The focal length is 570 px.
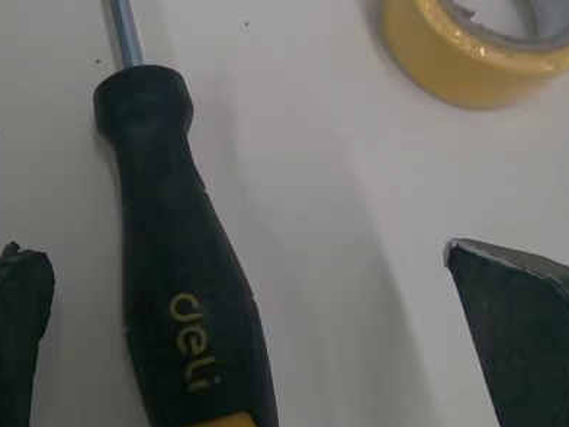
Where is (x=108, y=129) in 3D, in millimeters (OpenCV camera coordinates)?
(-36, -17, 114)

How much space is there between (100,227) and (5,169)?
2.5 centimetres

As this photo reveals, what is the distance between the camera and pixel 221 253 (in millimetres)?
105

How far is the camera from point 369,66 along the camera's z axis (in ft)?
0.478

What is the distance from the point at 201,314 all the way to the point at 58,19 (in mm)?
83

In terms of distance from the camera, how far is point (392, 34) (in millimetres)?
141

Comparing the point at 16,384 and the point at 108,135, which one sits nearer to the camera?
the point at 16,384

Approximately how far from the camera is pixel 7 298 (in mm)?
78

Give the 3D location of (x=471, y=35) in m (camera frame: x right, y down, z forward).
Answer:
(0.040, -0.038, 0.128)

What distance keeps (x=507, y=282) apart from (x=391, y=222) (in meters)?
0.049

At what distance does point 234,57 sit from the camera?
13.8 centimetres

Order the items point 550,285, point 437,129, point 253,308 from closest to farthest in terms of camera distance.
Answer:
point 550,285, point 253,308, point 437,129

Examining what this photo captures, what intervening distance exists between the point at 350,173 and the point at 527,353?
6.4cm

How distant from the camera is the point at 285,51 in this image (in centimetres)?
14.1

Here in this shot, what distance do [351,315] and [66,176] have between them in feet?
0.228

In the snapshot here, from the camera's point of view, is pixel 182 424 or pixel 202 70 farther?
pixel 202 70

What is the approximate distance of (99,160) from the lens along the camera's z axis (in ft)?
0.413

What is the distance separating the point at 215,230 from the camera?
0.107 m

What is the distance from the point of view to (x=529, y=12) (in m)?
0.155

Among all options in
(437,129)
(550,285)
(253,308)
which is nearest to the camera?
(550,285)

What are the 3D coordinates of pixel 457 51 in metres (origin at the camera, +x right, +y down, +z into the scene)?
(0.037, -0.035, 0.129)

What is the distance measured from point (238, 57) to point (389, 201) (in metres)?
0.050
